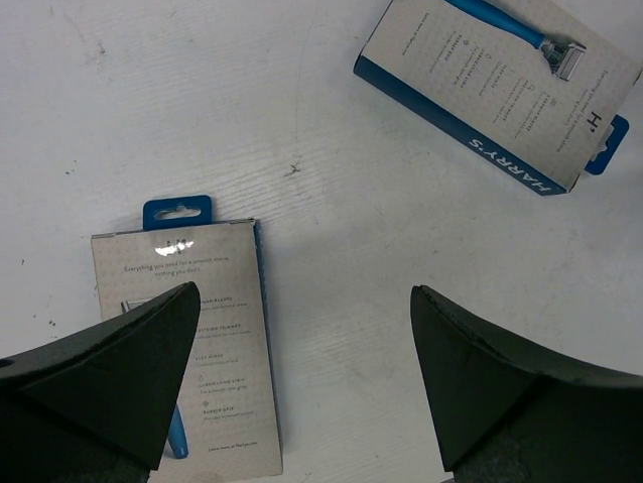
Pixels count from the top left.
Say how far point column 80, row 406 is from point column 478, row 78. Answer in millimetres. 305 millimetres.
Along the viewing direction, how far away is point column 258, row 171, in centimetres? 30.9 centimetres.
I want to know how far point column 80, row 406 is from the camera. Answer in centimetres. 7.5 centimetres.
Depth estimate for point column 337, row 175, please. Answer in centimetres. 31.5 centimetres.
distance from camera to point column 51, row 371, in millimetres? 69 millimetres.
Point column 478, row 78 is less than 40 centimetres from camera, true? Yes.
